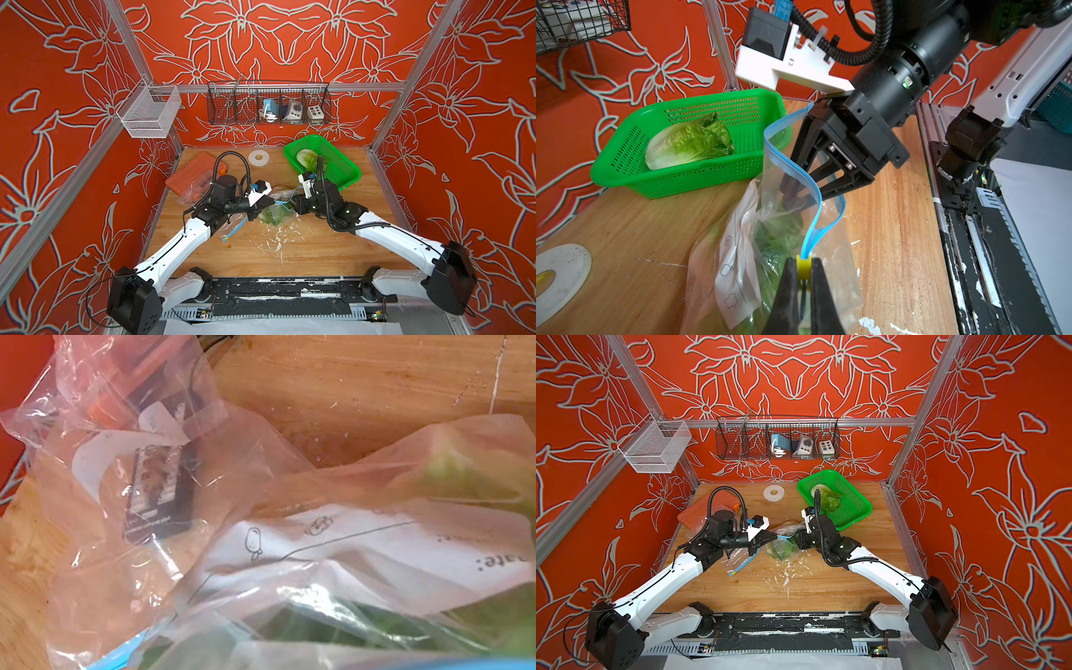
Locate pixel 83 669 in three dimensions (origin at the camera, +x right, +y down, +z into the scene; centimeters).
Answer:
(-14.5, 12.4, 36.9)

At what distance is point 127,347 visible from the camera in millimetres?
390

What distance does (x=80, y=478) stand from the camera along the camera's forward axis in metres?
0.395

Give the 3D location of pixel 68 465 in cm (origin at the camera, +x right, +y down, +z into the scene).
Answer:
(-17.7, -3.1, 41.8)

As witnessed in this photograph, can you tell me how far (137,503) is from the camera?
0.377m

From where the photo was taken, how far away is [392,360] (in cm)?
35.3

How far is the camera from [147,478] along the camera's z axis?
1.234 ft

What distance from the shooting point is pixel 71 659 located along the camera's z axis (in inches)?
15.03

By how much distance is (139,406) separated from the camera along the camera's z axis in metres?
0.390

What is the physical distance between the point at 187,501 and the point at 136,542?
0.171 ft

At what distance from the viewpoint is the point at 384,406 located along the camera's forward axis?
34.1 centimetres

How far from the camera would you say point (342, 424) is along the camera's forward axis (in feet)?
1.174

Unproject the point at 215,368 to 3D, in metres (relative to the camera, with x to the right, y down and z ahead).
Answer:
(-0.054, -0.133, 0.479)
